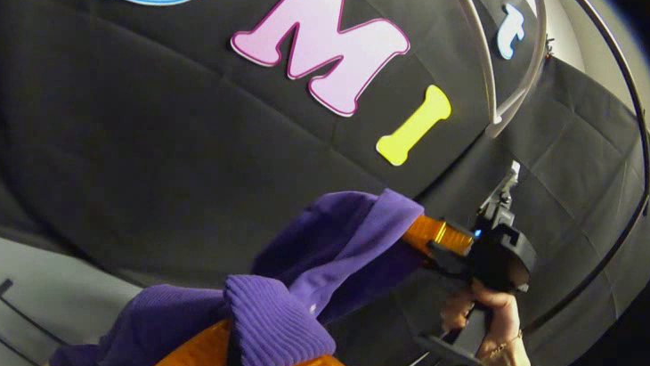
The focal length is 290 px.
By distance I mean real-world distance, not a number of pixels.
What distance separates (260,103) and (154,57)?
0.251m

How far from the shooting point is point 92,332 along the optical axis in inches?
21.45

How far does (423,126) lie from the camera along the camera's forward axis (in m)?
0.778

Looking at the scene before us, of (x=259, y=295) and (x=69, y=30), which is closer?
(x=259, y=295)

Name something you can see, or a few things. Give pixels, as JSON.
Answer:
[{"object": "black rail", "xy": [629, 82]}, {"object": "purple ribbed knit garment", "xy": [300, 287]}]

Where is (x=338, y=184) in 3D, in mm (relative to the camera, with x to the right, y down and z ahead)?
(39, 5, 779)

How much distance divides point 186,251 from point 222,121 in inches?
18.17

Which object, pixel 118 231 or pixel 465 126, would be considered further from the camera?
pixel 465 126

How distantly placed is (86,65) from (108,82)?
0.215 ft

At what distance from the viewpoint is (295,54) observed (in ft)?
1.787

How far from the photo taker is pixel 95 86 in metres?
0.403

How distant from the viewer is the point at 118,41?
0.370 m

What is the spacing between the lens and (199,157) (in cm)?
59.6

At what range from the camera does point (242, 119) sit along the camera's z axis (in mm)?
585

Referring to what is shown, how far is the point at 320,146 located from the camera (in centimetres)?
69.3

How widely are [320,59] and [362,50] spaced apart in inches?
4.23

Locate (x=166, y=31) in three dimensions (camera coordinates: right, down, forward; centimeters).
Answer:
(-27.4, -33.3, 40.4)

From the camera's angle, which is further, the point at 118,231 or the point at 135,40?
the point at 118,231
